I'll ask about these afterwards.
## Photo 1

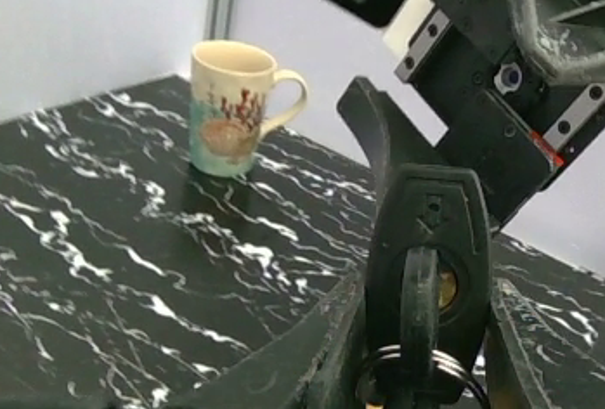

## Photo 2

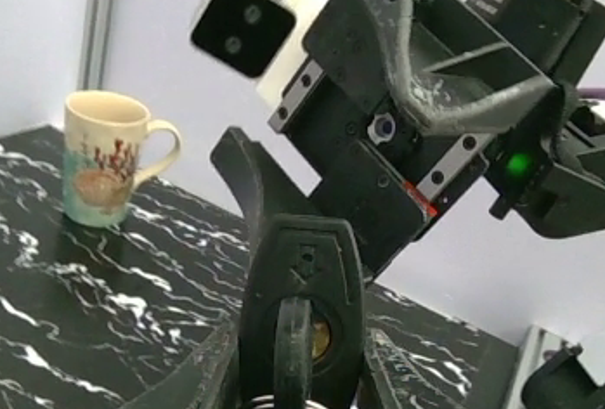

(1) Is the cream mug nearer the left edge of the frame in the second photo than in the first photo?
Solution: yes
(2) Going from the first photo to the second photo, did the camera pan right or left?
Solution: right
